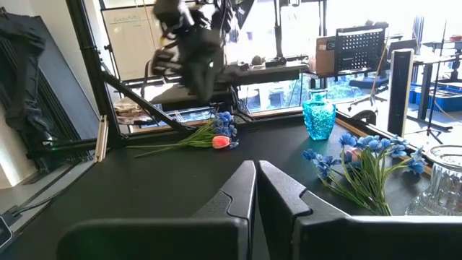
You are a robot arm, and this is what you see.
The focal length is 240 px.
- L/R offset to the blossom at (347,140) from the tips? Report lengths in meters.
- 0.200 meters right, approximately.
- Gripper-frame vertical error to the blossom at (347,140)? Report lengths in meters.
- Shift 0.117 meters down.
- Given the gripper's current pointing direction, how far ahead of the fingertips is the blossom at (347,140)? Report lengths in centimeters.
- 31.2 centimeters more.
